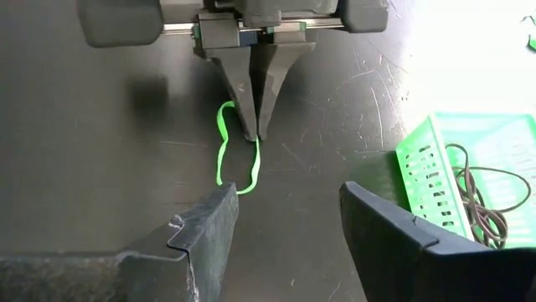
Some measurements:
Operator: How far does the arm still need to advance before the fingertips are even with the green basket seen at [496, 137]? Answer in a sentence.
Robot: Along the gripper's pointing direction, the green basket seen at [496, 137] lies ahead of the fingertips by 131 millimetres.
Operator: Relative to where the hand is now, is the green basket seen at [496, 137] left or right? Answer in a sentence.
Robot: For alignment with the green basket seen at [496, 137], the direction of travel is right.
